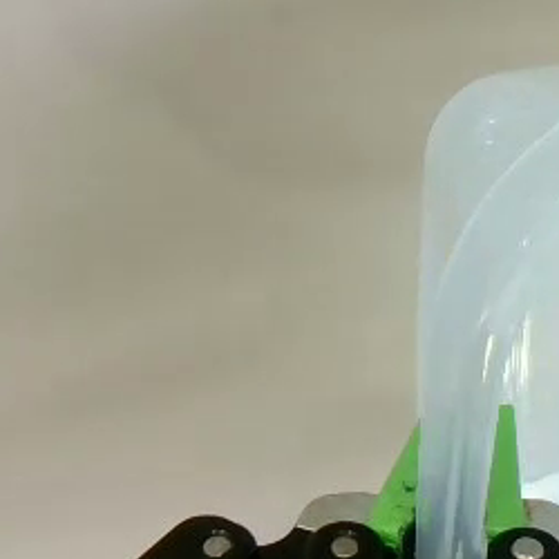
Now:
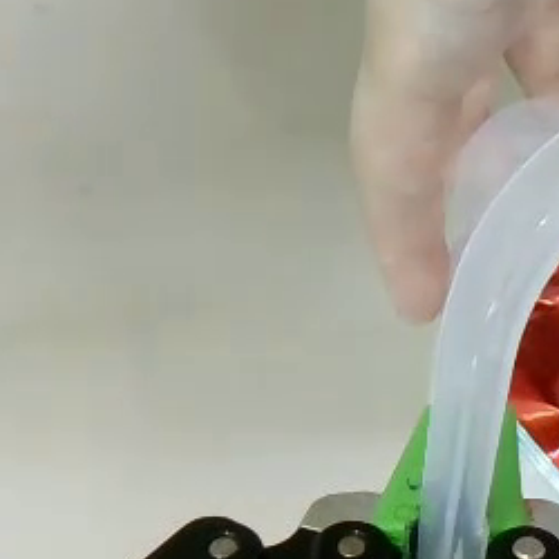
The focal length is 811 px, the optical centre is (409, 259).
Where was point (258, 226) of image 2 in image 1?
out of view
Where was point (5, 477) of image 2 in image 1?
out of view
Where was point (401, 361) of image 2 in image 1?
[300, 52]
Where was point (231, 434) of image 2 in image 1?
[122, 178]
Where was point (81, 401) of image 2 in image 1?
out of view
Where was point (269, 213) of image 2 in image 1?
out of view
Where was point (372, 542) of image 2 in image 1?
on the gripper
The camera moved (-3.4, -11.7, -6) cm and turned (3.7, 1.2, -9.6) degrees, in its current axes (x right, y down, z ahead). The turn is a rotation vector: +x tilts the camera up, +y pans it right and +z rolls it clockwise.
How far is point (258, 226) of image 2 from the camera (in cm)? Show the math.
In image 1: out of view, so can't triangulate
Depth ~ 34.5 cm
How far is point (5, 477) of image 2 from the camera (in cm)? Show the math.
In image 1: out of view, so can't triangulate
Depth ~ 36.5 cm
